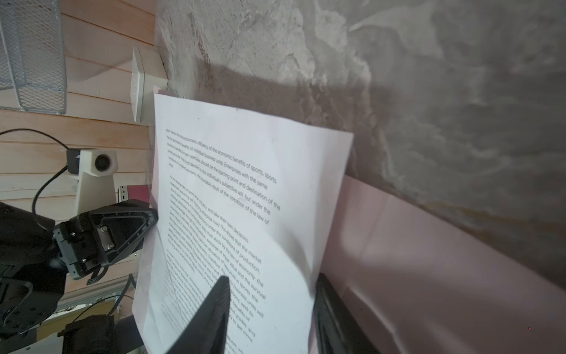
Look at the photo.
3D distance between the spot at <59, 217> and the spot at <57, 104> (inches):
13.6
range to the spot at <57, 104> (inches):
13.4
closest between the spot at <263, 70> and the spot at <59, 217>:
spot at <263, 70>
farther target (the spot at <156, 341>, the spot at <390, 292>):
spot at <156, 341>
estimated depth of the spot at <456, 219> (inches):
2.4
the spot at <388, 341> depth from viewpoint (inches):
3.0
